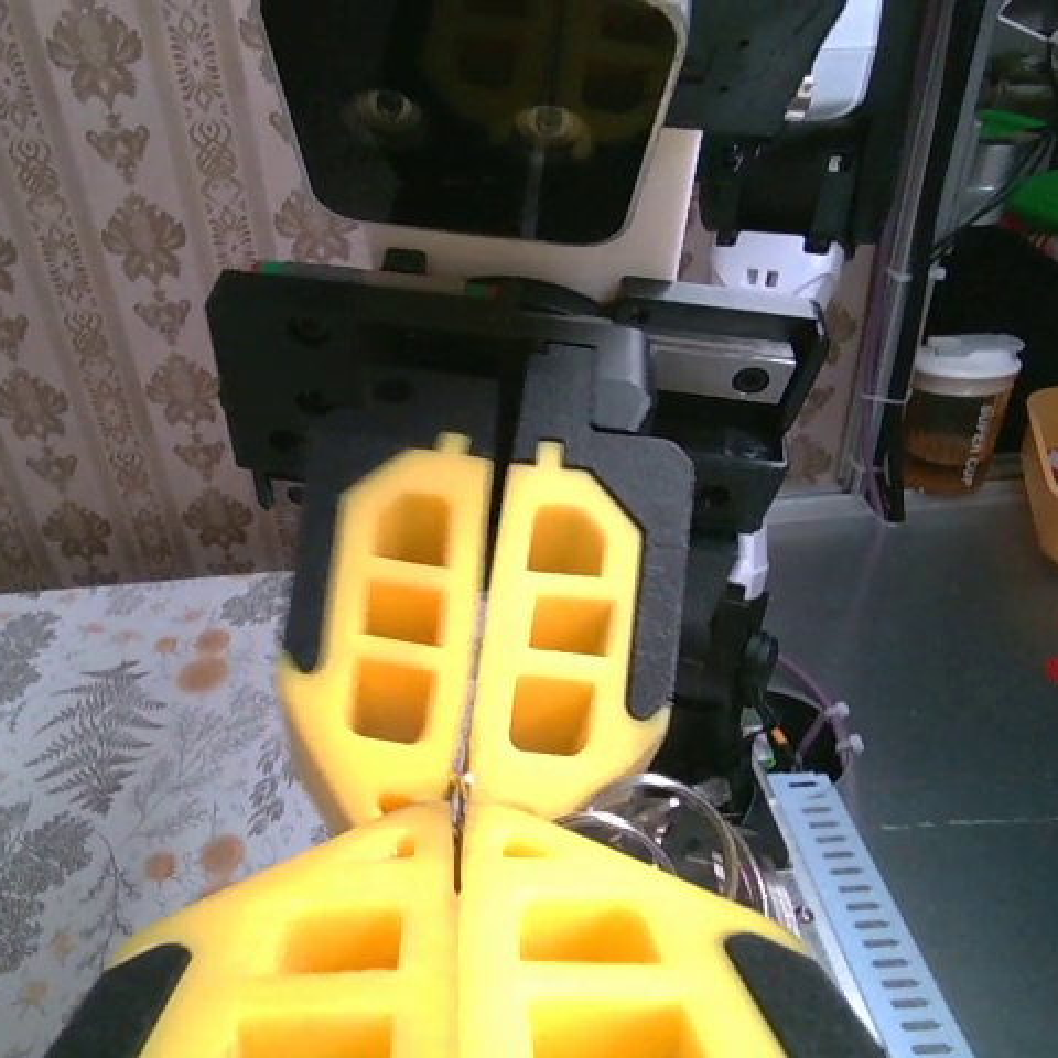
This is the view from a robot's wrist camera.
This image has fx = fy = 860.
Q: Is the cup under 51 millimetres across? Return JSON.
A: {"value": false}
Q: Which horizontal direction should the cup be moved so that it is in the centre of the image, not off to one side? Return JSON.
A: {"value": "left"}
